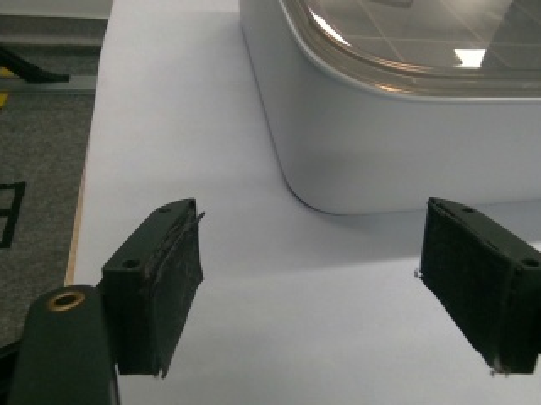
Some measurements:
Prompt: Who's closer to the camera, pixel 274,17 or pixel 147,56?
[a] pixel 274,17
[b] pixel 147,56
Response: a

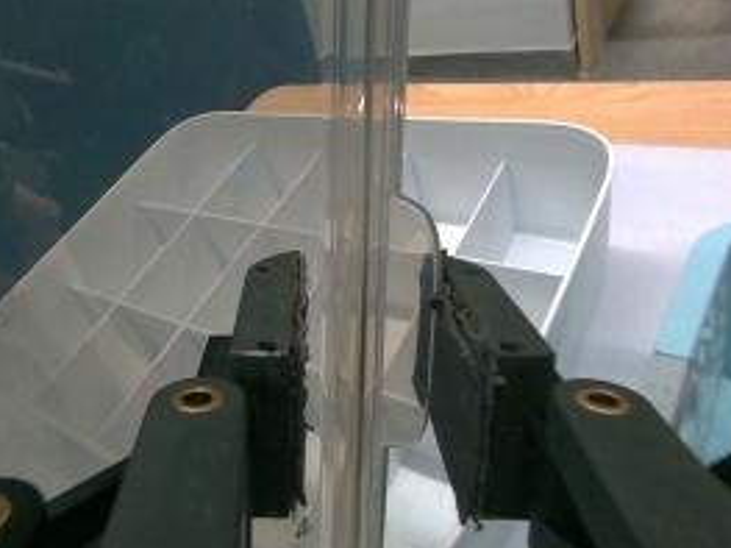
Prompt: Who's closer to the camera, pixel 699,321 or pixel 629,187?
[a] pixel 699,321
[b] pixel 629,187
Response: a

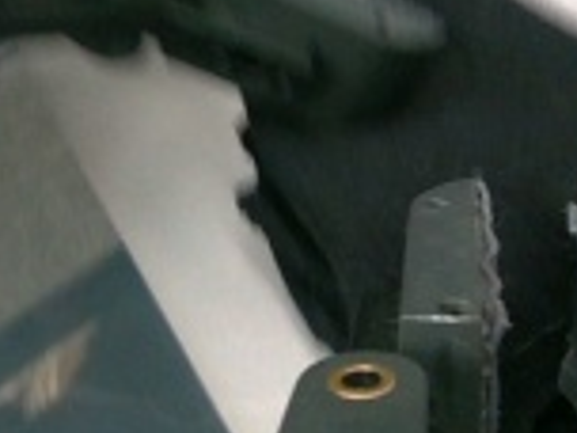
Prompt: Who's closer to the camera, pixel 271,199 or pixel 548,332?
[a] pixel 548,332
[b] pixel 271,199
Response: a

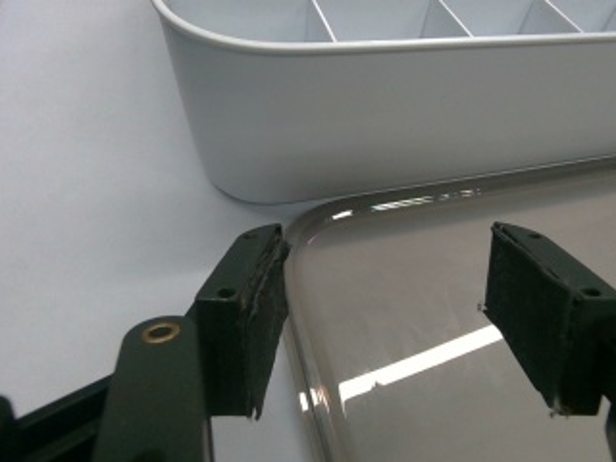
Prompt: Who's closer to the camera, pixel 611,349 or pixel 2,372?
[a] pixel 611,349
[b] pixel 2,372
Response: a

